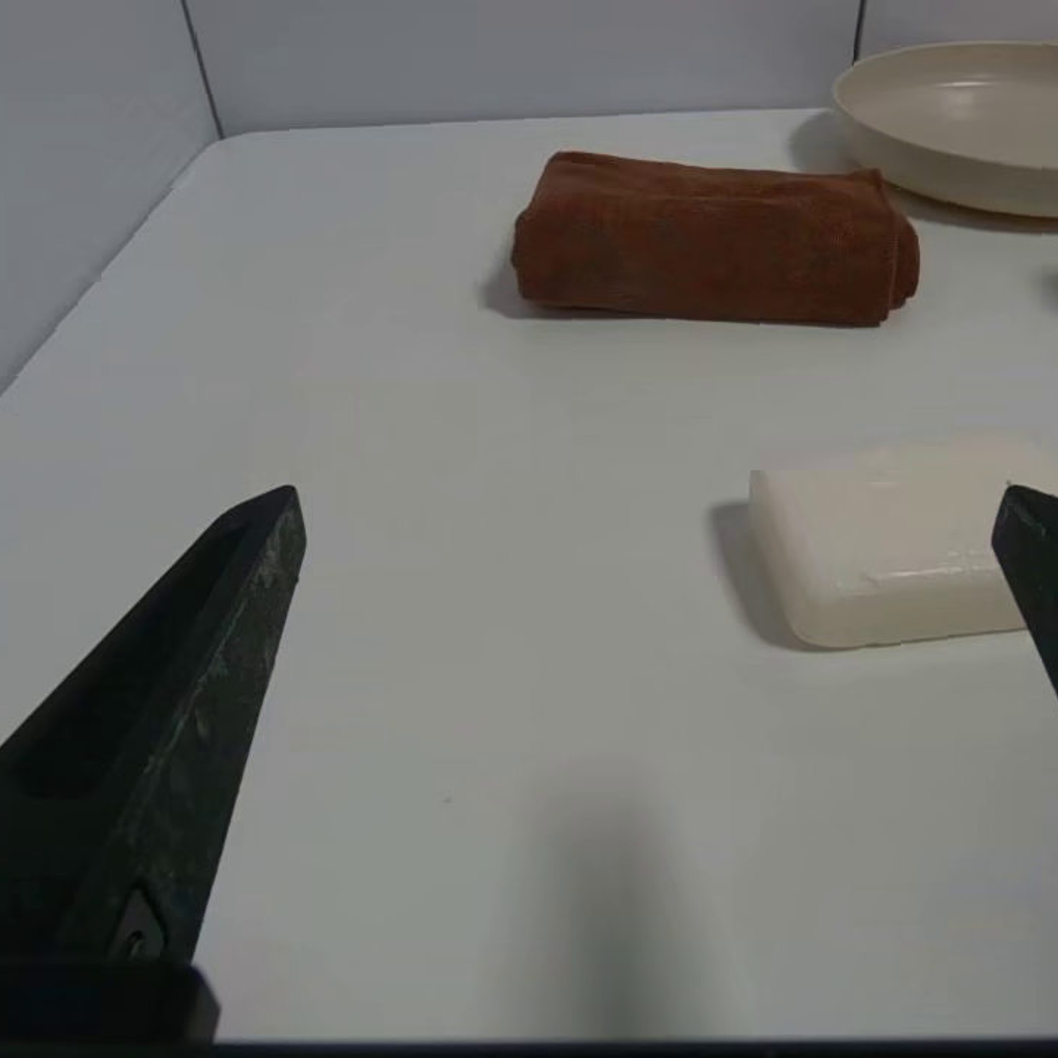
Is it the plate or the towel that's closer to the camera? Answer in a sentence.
In the depth comparison of the plate and the towel, the closer one is the towel.
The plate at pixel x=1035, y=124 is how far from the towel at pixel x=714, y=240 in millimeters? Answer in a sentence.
The towel and the plate sit about 276 mm from each other.
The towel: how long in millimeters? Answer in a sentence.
The longest visible dimension of the towel is 161 mm.
